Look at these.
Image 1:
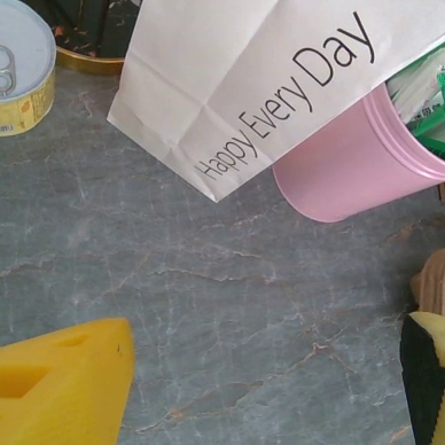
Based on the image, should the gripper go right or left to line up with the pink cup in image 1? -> right
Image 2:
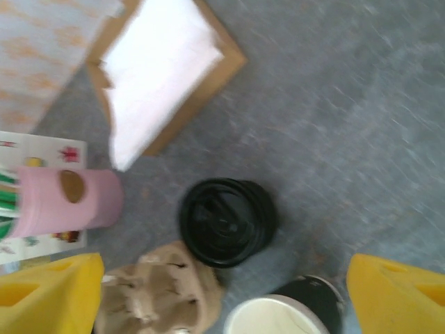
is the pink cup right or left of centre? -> left
